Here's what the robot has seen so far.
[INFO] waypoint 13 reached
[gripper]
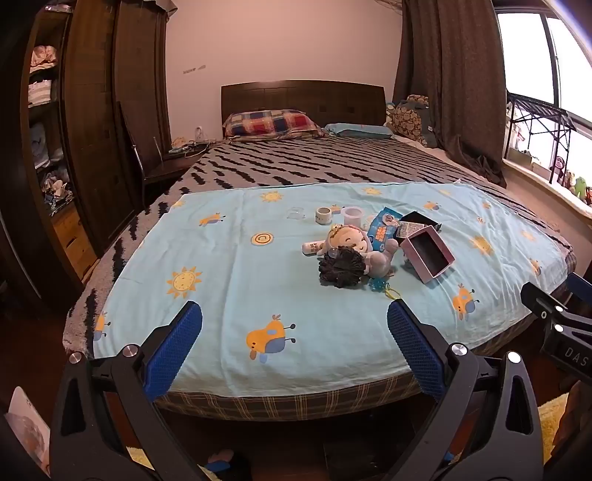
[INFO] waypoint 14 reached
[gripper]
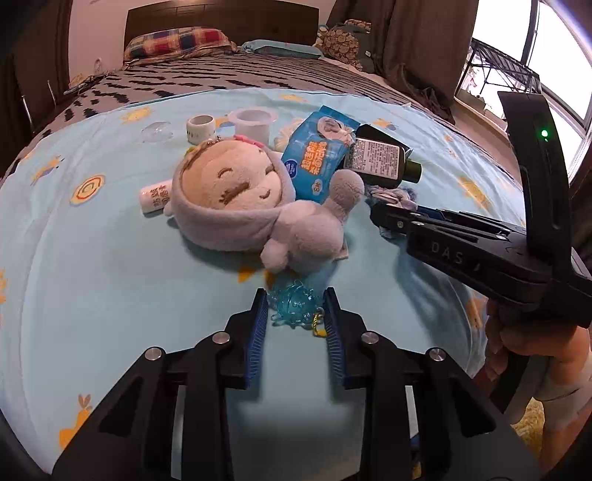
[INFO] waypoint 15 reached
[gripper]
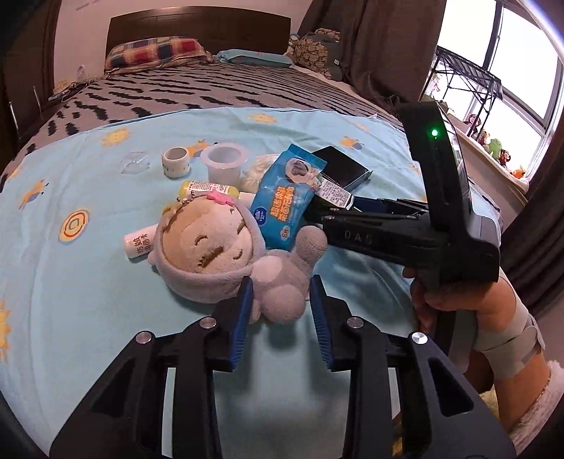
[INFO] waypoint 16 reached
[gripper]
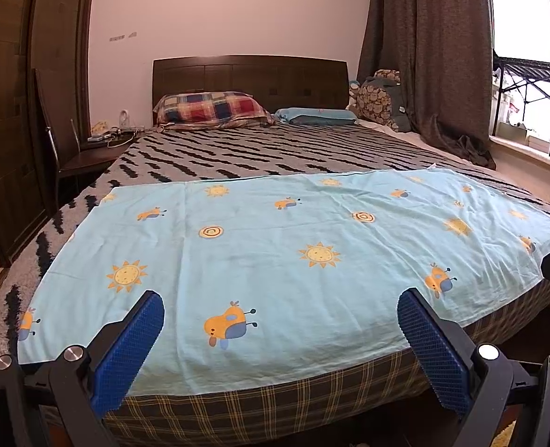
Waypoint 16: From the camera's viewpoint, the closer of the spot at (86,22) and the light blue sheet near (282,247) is the light blue sheet near (282,247).
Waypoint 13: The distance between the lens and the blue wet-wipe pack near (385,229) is 37.4 centimetres.
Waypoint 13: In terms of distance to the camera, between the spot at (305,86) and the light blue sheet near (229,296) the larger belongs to the spot at (305,86).
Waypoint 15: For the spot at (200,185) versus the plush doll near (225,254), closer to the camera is the plush doll near (225,254).
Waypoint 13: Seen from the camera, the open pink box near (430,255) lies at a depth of 31.8 centimetres.
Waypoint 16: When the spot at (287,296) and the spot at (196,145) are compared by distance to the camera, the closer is the spot at (287,296).
